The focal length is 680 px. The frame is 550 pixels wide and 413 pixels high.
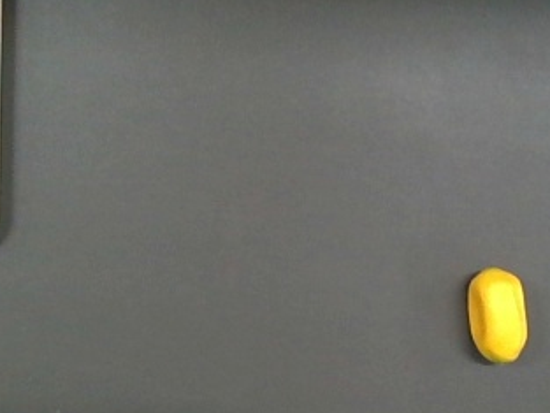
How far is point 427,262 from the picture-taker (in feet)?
1.896

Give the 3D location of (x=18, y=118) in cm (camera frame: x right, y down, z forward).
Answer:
(-21.7, -7.3, 60.9)

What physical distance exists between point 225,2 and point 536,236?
334mm

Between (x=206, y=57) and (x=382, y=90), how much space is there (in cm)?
15.2

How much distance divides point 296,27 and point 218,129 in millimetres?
109

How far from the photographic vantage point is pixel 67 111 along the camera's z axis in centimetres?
60.5

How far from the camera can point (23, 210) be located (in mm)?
607

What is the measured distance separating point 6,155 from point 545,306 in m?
0.485

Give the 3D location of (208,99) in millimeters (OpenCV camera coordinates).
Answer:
(-55, -90, 595)

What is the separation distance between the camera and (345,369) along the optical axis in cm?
58.4

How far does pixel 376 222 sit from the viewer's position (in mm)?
582

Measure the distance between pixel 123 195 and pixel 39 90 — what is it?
0.114 meters

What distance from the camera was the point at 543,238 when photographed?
571mm

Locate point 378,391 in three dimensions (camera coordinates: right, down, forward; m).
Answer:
(0.092, 0.163, 0.582)

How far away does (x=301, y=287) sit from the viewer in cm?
58.6

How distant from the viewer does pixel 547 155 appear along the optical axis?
1.877 feet

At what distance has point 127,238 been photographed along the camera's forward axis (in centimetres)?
59.9

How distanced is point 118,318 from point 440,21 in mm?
378
